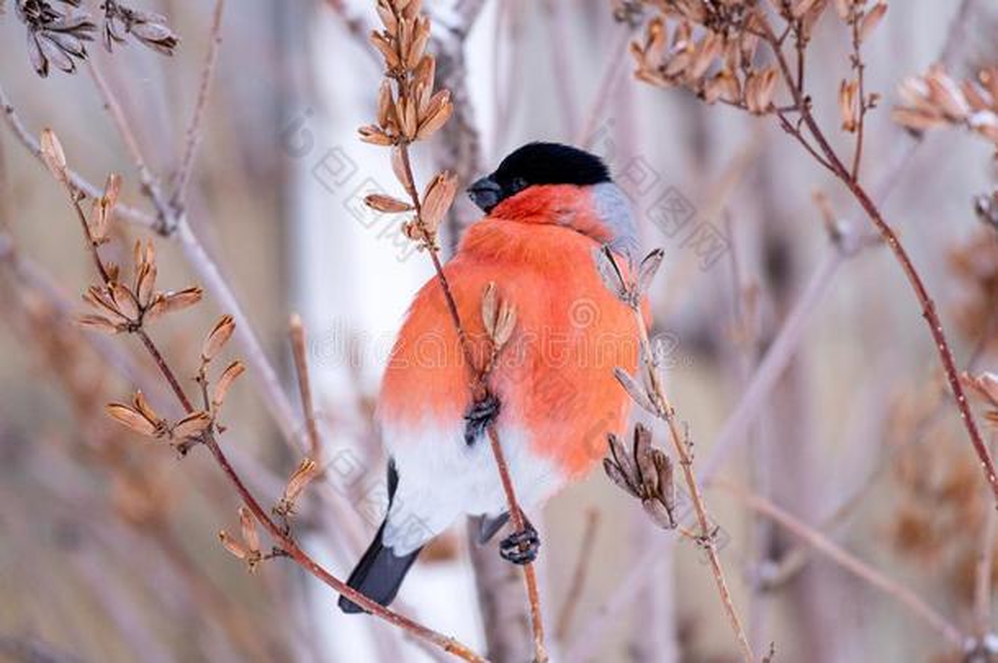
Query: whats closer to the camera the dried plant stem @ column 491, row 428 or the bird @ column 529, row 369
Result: The dried plant stem, by the look of it.
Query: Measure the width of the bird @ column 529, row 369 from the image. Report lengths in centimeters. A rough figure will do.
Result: About 7 cm, judging by the image.
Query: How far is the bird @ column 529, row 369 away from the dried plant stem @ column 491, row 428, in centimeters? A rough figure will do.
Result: They're about 7 cm apart.
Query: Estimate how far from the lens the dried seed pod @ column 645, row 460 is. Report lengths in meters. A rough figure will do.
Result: Estimated at 0.45 m.
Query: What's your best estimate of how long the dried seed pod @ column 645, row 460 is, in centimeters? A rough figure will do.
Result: My estimate is 2 cm.
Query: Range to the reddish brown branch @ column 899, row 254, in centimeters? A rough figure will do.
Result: 46 cm or so.
